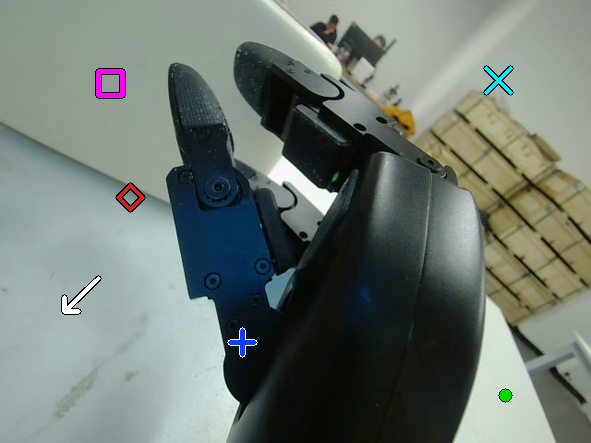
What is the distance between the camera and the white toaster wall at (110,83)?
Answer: Approx. 173 mm.
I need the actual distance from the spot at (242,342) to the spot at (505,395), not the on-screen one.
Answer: Approx. 524 mm.
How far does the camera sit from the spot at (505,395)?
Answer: Approx. 398 mm.
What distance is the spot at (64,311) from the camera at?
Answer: Approx. 148 mm.
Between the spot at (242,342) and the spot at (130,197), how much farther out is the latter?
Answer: Approx. 149 mm.
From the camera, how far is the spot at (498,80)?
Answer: Approx. 2747 mm.
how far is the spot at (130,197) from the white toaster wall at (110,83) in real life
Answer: Approx. 83 mm.
